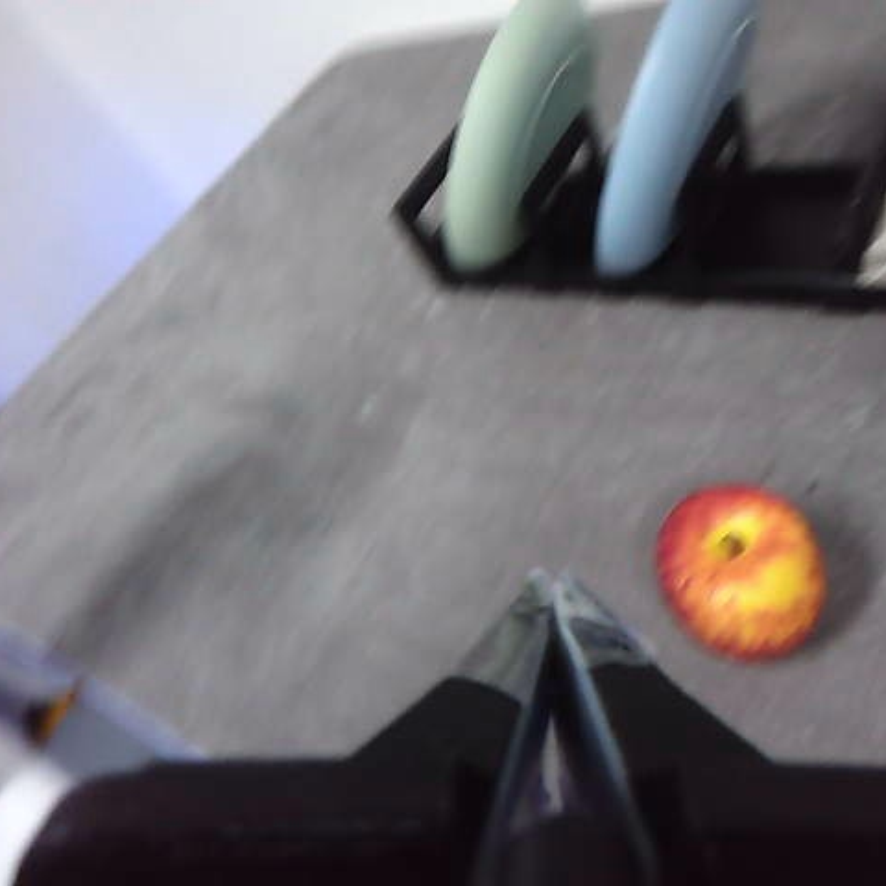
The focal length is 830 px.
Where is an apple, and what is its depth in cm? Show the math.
Location: (742, 576)
Edges: (741, 486), (741, 658)
Size in the image = 658 − 486 = 172 px
Physical size ≈ 7.2 cm
Distance = focal length × physical size ÷ size in the image = 830 × 7.2 ÷ 172 = 34.7 cm
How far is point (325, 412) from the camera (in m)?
0.609
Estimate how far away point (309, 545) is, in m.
0.533
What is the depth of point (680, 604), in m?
0.349
